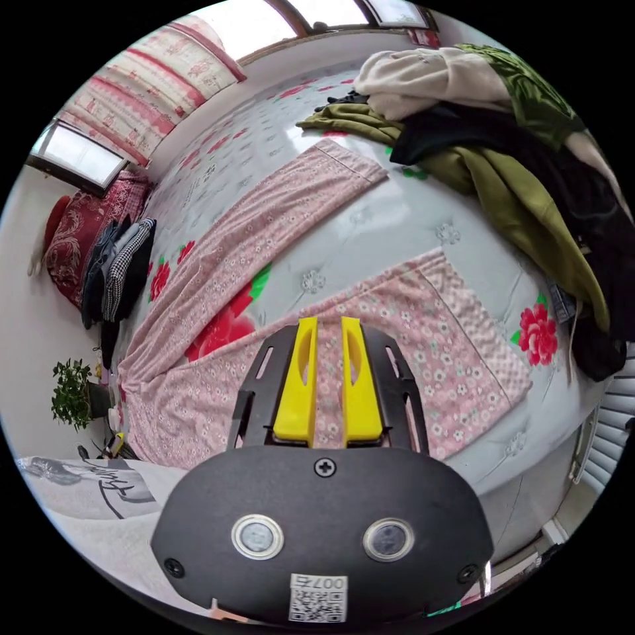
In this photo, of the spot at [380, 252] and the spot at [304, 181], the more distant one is the spot at [304, 181].
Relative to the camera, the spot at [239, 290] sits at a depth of 27.6cm.
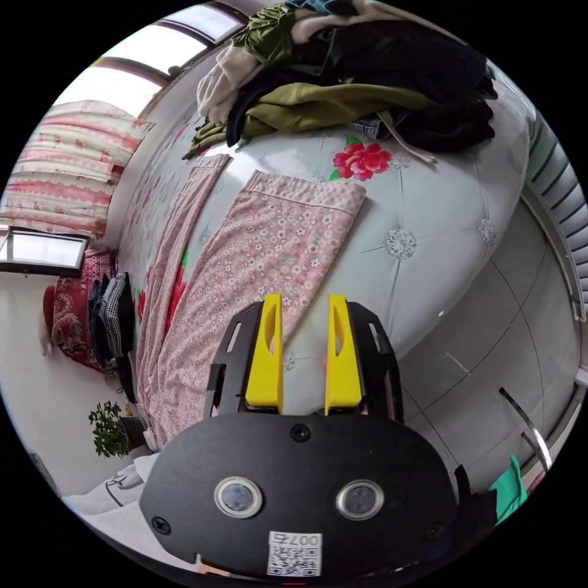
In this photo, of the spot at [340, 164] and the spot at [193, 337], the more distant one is the spot at [193, 337].
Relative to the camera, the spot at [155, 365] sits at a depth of 39.8cm.
